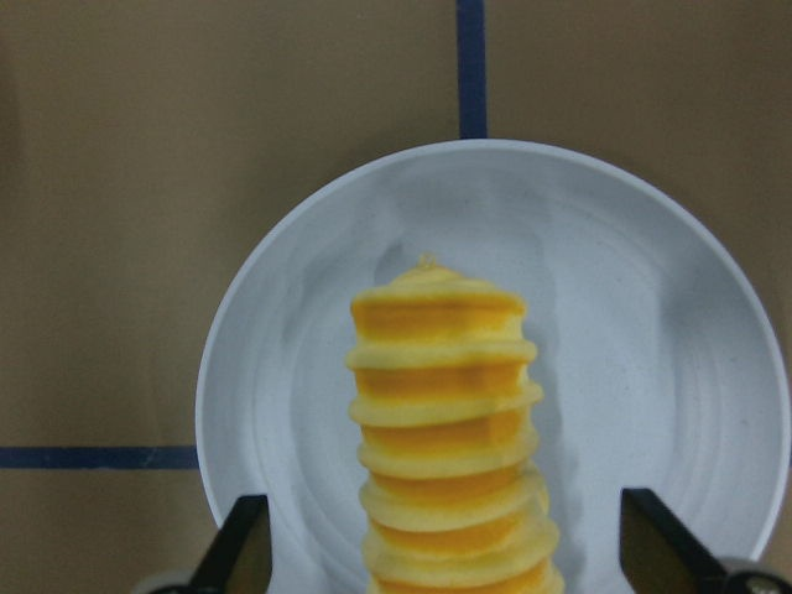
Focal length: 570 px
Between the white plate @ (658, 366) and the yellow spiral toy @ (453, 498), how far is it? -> 0.092 metres.
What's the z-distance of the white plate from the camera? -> 0.207 metres.
